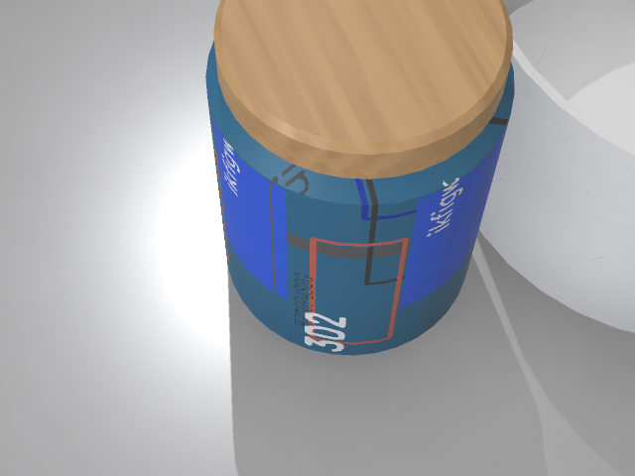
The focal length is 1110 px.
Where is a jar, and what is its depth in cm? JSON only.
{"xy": [355, 159], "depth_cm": 27.1}
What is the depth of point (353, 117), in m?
0.272
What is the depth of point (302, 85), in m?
0.277
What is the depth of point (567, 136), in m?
0.313
